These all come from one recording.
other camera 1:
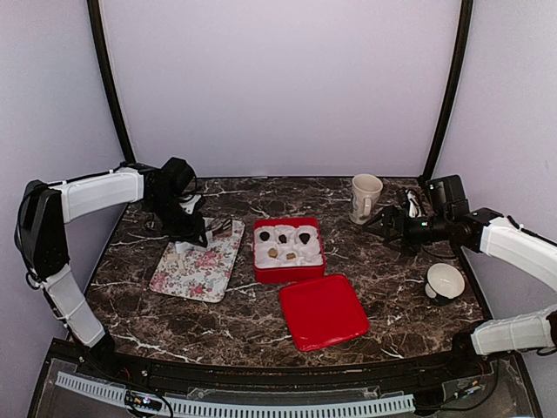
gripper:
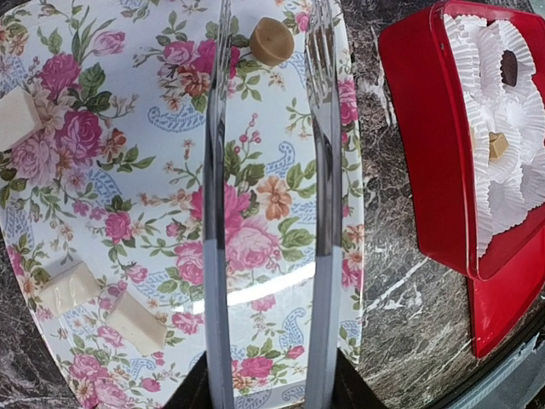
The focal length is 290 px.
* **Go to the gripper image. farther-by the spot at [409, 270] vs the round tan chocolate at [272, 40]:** 0.076 m
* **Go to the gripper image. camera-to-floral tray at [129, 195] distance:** 0.147 m
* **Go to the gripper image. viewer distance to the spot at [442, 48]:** 0.119 m
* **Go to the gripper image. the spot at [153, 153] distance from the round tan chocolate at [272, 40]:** 0.086 m
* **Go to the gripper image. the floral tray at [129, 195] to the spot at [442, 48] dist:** 0.186 m
